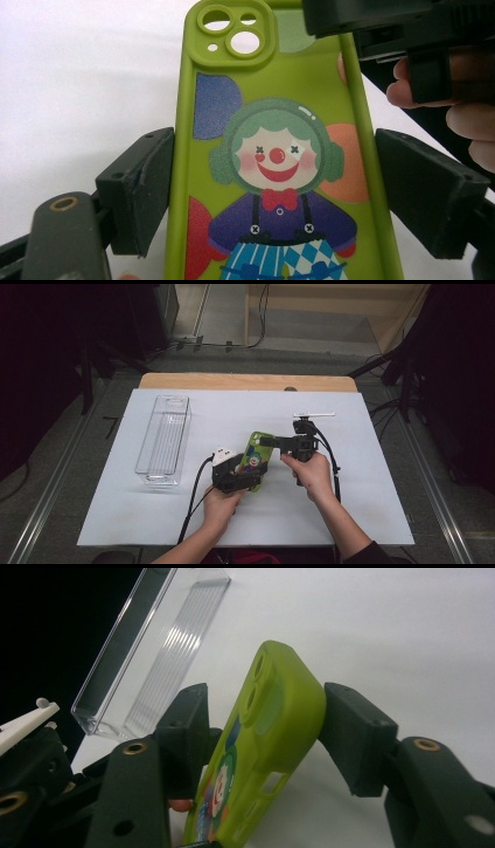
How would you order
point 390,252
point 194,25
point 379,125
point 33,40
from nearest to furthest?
point 390,252 → point 194,25 → point 33,40 → point 379,125

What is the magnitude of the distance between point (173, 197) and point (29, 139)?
0.11m

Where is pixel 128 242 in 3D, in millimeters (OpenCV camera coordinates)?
(-31, 27, 67)

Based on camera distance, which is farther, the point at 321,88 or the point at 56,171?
the point at 56,171

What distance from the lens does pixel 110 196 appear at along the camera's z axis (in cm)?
6.2

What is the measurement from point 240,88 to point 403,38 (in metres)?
0.10

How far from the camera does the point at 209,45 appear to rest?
95mm

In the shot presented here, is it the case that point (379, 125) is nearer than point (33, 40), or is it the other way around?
point (33, 40)

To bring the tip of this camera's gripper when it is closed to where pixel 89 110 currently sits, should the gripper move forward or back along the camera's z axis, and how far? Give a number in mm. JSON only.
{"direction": "forward", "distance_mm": 45}

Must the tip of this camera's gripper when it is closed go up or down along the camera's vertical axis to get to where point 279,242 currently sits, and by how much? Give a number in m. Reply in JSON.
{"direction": "down", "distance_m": 0.023}

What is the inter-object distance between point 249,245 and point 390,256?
0.137 ft

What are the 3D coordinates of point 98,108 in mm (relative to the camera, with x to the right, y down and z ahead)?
(-95, -20, 162)

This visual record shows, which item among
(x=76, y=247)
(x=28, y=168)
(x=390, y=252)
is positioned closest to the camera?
(x=76, y=247)

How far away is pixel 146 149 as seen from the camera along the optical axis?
74 mm

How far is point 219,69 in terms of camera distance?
0.09 m

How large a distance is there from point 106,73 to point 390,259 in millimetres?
200

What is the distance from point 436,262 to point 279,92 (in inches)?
8.47

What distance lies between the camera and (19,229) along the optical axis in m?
0.10

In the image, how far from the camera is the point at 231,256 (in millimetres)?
72

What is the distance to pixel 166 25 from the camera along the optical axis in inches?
10.36

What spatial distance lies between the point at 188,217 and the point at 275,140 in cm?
3.6

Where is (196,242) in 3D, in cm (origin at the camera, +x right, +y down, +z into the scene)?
(-1.4, 3.0, 7.3)

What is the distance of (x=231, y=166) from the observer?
80 millimetres

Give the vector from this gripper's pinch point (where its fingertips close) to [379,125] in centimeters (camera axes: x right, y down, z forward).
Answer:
(16.6, -2.5, 22.0)

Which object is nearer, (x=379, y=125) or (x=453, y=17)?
(x=453, y=17)

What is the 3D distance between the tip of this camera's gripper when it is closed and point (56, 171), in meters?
0.11

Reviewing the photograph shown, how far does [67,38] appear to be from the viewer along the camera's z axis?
0.622 feet
